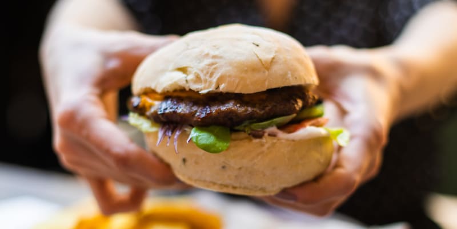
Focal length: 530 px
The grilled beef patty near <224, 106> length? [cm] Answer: Best guess, 9.9 cm.
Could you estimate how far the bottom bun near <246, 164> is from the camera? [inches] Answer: It's roughly 11.3 in from the lens.
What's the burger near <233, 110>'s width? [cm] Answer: Looks like 12.0 cm.
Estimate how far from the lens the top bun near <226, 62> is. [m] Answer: I'd estimate 0.278 m.
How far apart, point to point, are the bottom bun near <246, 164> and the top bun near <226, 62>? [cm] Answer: About 5.6 cm apart.
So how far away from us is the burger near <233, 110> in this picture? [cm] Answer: 27.9 cm from the camera.
